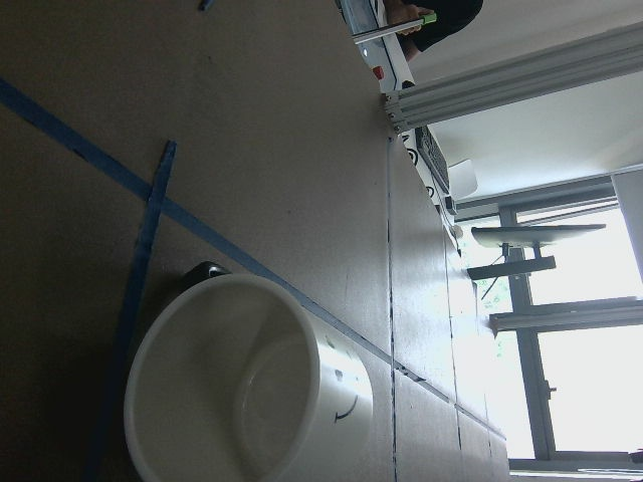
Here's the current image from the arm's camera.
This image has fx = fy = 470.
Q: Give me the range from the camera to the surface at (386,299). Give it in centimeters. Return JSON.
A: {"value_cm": 58.8}
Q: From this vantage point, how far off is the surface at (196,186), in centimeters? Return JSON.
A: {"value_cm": 28.3}
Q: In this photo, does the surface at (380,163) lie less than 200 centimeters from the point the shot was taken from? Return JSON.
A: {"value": true}
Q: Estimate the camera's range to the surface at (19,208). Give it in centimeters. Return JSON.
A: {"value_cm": 18.2}
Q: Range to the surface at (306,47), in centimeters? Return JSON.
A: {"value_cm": 47.6}
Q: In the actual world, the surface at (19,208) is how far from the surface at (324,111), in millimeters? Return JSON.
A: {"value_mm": 356}
